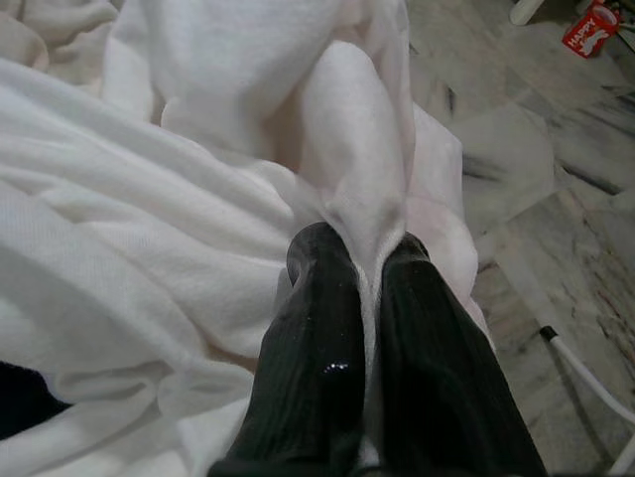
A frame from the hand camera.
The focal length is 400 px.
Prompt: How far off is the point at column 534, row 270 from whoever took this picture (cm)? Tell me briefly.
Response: The distance from the camera to the point at column 534, row 270 is 99.5 centimetres.

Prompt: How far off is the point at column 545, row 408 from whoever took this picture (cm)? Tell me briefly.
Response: The distance from the camera to the point at column 545, row 408 is 86.7 centimetres.

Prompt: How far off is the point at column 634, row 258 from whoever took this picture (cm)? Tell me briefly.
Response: The distance from the camera to the point at column 634, row 258 is 110.1 centimetres.

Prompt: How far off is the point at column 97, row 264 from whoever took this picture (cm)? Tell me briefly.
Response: The distance from the camera to the point at column 97, row 264 is 8.5 centimetres.

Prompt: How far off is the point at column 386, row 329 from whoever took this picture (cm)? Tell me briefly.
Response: The distance from the camera to the point at column 386, row 329 is 6.5 centimetres.

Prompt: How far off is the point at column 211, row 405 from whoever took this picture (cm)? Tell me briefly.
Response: The distance from the camera to the point at column 211, row 405 is 9.6 centimetres.

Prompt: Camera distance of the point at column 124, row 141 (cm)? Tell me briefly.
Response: The range from the camera to the point at column 124, row 141 is 10.6 centimetres.

